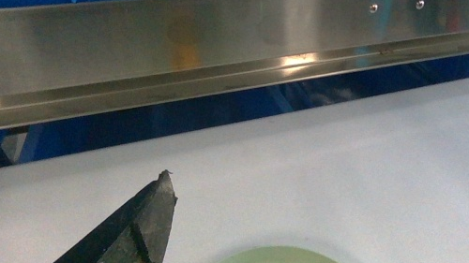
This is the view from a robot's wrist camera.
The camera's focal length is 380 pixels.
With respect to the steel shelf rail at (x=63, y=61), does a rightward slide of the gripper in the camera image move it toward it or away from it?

Away from it

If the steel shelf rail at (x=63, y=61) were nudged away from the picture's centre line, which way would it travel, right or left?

Left

